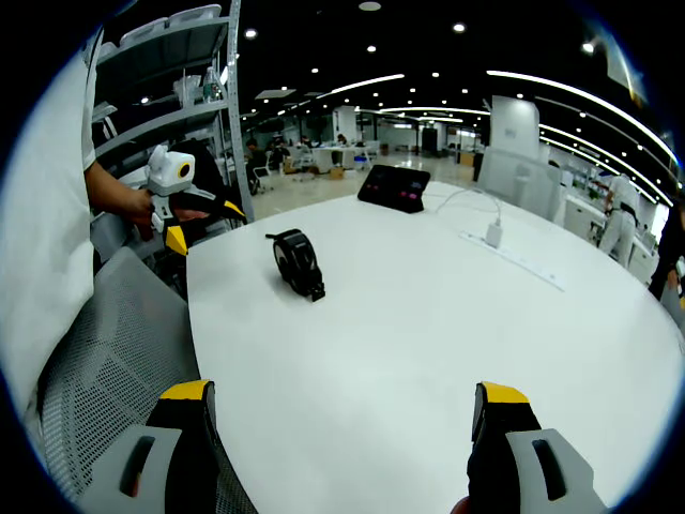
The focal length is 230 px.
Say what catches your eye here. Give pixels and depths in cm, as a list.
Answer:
- tape measure (298,262): 31.1 cm

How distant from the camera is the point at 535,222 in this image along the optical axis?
61.2 cm

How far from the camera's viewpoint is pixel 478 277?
35.3 centimetres

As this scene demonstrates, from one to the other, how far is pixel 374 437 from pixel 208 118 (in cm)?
149.9

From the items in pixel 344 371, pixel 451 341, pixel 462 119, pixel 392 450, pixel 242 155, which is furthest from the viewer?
pixel 462 119

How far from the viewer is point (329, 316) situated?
0.297 metres

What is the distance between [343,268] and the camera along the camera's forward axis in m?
0.392

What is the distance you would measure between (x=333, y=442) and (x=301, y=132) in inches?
241.34

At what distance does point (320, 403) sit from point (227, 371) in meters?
0.117

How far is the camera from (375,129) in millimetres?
4896

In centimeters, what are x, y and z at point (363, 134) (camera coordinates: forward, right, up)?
(499.6, 45.9, 354.0)

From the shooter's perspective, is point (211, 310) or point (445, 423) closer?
point (445, 423)

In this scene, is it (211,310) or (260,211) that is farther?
(260,211)

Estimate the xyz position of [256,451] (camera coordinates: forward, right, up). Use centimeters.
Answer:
(14.8, -8.1, -16.3)

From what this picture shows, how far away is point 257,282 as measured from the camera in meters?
0.370

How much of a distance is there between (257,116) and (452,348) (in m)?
6.288

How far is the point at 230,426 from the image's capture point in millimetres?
165

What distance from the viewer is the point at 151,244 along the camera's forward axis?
0.791m
